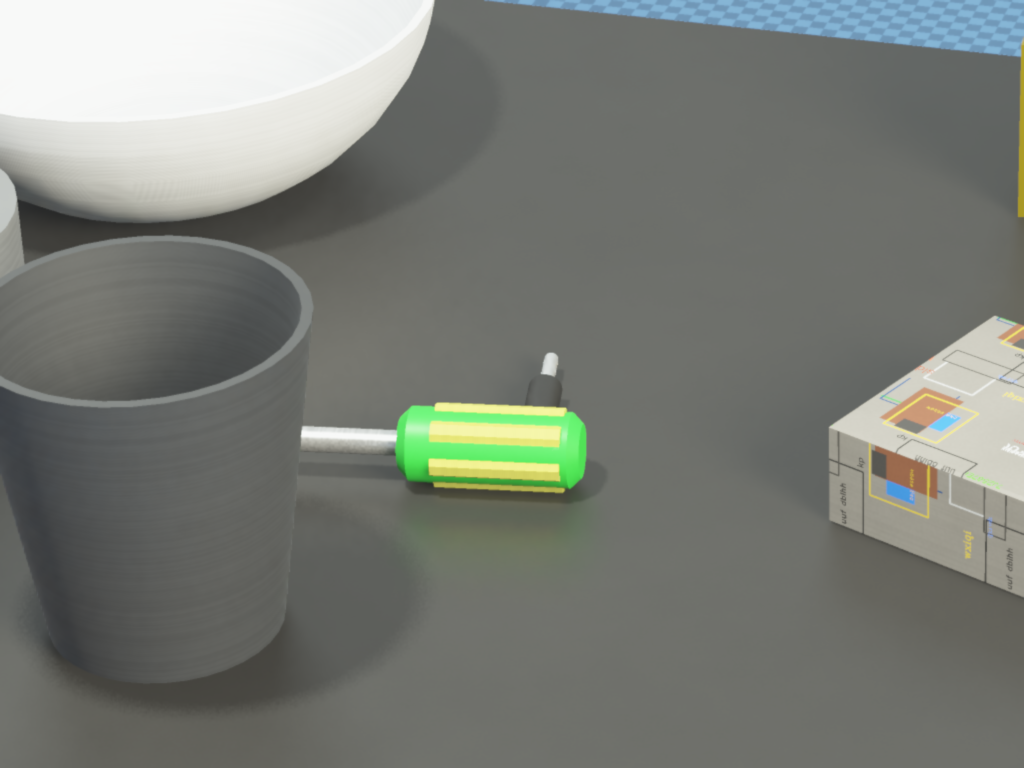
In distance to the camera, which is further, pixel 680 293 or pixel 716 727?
pixel 680 293

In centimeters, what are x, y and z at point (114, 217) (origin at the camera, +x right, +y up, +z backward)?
(-12.3, 5.1, -127.3)

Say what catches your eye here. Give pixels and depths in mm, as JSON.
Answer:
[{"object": "cup", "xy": [155, 480], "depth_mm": 1030}]

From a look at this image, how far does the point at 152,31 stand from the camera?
4.526ft

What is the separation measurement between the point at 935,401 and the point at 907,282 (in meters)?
0.129

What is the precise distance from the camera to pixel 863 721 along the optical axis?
104.3 cm

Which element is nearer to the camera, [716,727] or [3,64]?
[716,727]

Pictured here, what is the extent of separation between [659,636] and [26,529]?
0.549 ft

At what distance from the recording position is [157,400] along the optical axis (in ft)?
3.337

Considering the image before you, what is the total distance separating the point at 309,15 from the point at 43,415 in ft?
1.218

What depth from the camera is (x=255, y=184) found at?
1.261 metres

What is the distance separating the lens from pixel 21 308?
1.080 meters

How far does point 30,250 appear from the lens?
1.285 m

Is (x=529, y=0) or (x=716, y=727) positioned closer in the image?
(x=716, y=727)

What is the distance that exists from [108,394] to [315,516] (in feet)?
0.241

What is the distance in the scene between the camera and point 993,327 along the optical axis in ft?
3.782

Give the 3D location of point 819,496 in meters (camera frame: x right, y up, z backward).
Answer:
(0.085, -0.031, -1.138)

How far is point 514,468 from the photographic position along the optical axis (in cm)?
113.5
